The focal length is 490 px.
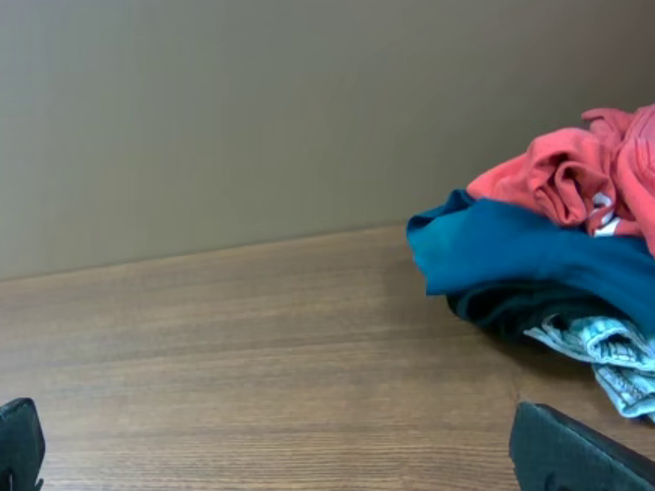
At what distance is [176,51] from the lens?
53.7 cm

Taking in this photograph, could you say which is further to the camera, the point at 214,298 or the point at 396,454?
the point at 214,298

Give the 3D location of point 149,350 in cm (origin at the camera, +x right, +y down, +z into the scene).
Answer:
(-17.8, 10.5, 47.6)

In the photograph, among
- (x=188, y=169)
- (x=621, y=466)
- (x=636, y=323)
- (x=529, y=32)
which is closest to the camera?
(x=621, y=466)

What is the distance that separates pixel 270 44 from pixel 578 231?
36.2 cm

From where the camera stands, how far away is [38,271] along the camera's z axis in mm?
708

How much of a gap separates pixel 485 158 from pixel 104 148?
0.467 meters

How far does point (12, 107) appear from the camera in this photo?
583 millimetres

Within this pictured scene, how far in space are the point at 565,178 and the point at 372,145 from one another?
0.855 ft

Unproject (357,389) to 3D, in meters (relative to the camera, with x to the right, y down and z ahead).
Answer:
(0.022, 0.110, 0.376)

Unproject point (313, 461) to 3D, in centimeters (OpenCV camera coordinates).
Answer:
(-0.9, 14.3, 32.3)

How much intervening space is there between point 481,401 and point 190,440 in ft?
0.695

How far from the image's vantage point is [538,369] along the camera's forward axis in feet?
1.189

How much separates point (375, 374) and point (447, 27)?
358 mm

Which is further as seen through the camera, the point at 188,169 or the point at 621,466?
the point at 188,169

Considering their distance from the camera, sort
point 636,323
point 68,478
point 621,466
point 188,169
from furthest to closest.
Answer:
point 188,169, point 68,478, point 636,323, point 621,466

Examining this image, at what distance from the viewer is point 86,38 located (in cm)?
53.6

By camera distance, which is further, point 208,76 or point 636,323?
point 208,76

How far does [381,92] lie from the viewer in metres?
0.548

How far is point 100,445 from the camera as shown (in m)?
0.368

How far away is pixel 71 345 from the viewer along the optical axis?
1.673ft

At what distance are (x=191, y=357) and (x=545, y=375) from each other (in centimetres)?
29.6

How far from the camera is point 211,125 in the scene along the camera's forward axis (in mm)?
578
